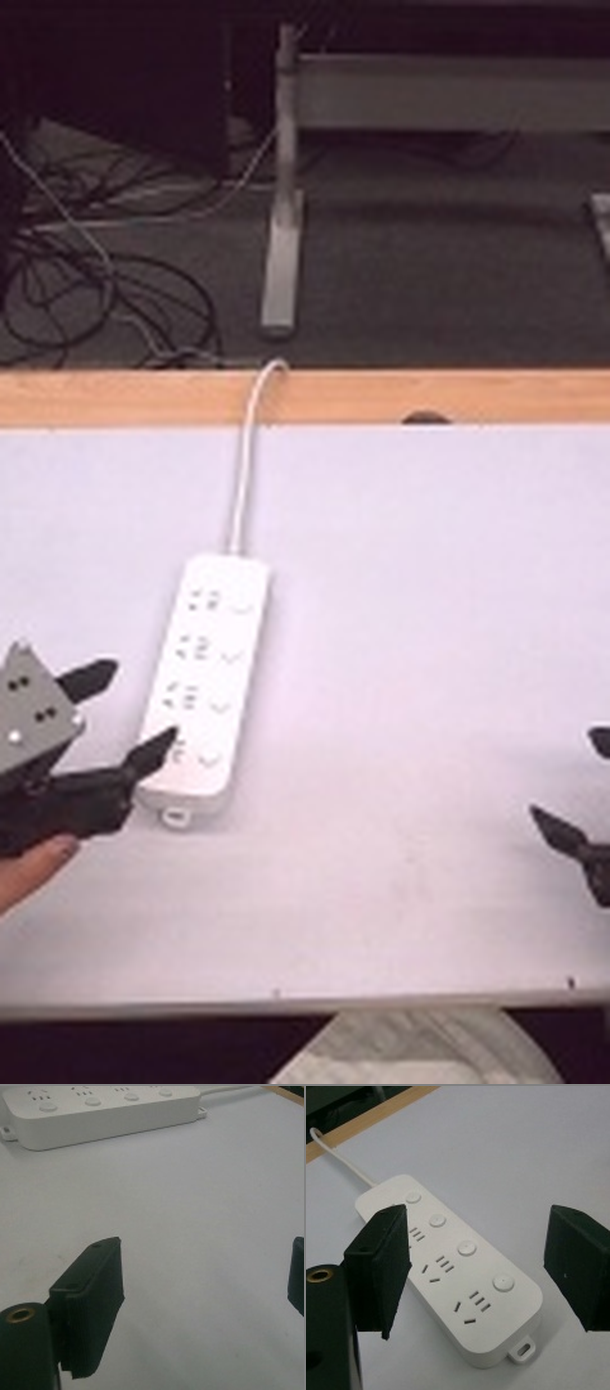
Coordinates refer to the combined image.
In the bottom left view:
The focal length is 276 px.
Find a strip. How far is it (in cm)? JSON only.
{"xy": [98, 1108], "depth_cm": 25.8}
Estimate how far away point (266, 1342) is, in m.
0.155
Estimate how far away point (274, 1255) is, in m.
0.201
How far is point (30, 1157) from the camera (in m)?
0.244
